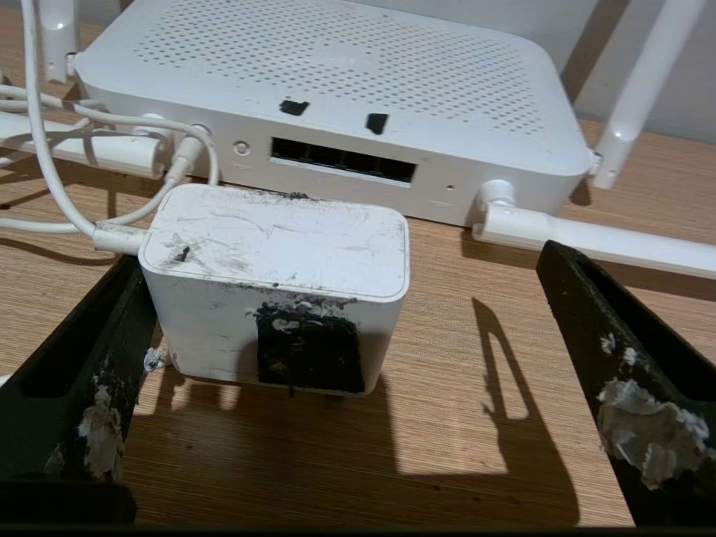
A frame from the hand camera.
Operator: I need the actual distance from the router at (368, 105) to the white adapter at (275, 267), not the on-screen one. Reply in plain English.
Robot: The segment joining the router at (368, 105) and the white adapter at (275, 267) has a length of 113 millimetres.
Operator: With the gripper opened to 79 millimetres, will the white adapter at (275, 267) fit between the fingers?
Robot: yes
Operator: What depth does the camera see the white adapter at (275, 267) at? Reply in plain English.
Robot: Measured from the camera, the white adapter at (275, 267) is 92 millimetres away.
